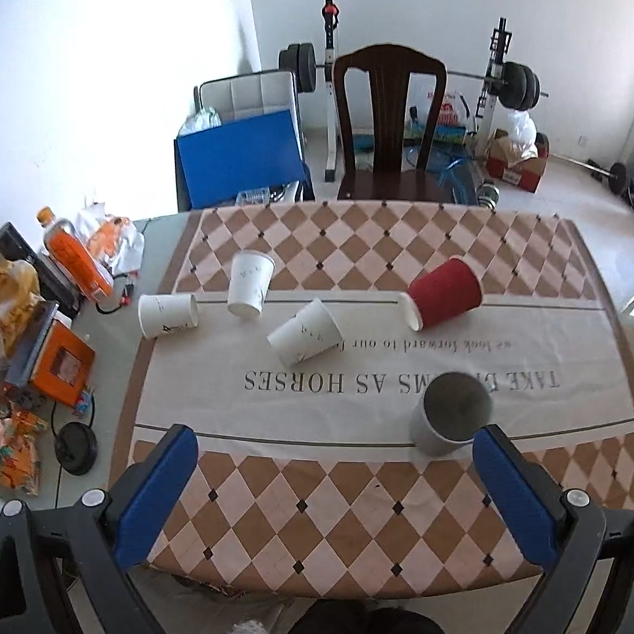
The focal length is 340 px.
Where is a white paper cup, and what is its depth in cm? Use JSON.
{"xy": [304, 332], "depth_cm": 45.2}
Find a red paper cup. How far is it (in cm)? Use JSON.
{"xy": [446, 292], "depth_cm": 46.1}
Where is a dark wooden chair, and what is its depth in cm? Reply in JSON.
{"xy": [388, 122], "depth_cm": 111.4}
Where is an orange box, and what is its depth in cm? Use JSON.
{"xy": [60, 365], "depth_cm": 42.8}
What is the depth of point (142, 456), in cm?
42.6
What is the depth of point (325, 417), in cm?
45.1
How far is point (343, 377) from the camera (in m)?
0.481
